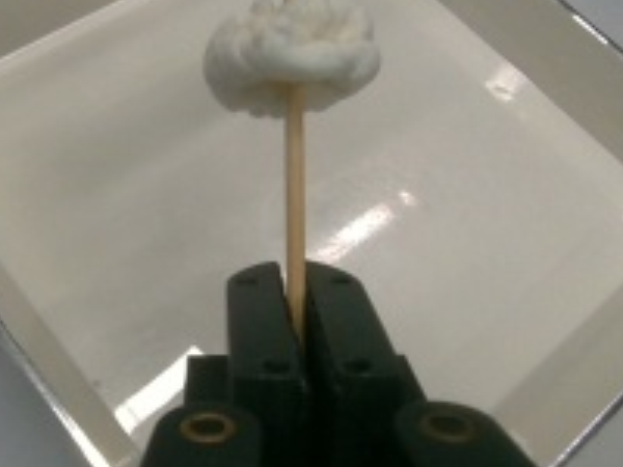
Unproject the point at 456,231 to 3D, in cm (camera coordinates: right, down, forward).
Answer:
(3.2, 0.0, 15.8)

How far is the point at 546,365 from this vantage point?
148 millimetres

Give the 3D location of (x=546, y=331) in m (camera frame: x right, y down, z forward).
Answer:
(0.050, 0.021, 0.152)

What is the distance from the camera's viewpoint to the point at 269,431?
0.08 metres

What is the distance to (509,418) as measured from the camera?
0.14 meters

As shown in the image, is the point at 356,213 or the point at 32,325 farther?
the point at 356,213

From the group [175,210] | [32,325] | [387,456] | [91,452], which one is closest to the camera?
[387,456]

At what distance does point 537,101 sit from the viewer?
0.18m

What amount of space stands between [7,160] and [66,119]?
17mm

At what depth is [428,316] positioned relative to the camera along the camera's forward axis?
147 mm

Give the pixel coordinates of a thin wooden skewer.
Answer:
(297, 94)

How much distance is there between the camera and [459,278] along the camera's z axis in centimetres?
15.3

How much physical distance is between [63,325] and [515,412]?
9.2cm

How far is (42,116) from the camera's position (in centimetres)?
14.8

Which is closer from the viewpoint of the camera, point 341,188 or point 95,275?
point 95,275

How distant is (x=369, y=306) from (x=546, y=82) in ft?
0.38

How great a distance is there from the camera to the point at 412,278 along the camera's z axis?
15.0 centimetres

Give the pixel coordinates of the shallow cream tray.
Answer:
[29,359]
